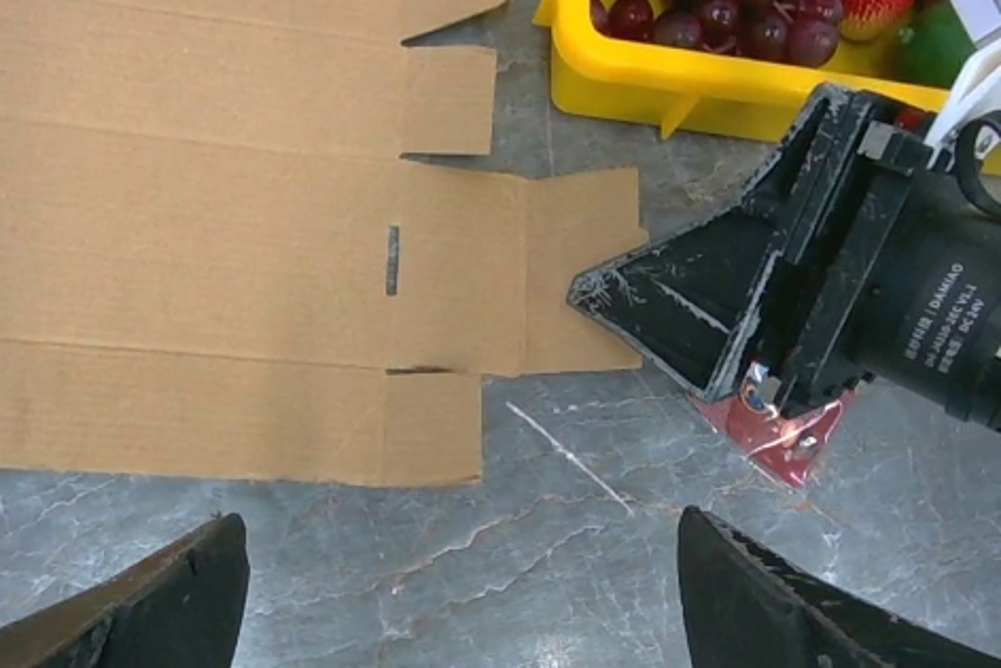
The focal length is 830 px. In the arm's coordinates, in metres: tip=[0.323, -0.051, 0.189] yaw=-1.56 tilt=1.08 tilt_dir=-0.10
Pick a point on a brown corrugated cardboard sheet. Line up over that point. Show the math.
Brown corrugated cardboard sheet: pixel (168, 124)
Going straight down, the gripper lands at: (375, 566)
Gap right in the image ≈ -0.085 m
Gap up in the image ≈ 0.174 m
Image right, in the arm's axes = (cos(yaw), sin(yaw)) = (cos(-1.56), sin(-1.56)) = (0.011, -1.000)
Image up, in the arm's axes = (-sin(yaw), cos(yaw)) = (1.000, 0.011)
Move = gap right × image right + gap up × image up = -0.085 × (0.011, -1.000) + 0.174 × (1.000, 0.011) = (0.173, 0.087) m
Goal = tip + move = (0.323, -0.051) + (0.173, 0.087) = (0.496, 0.036) m
Distance to move = √(0.173² + 0.087²) = 0.194 m
Lined up to begin with (within 0.02 m)? 0.194 ≥ 0.02, so no
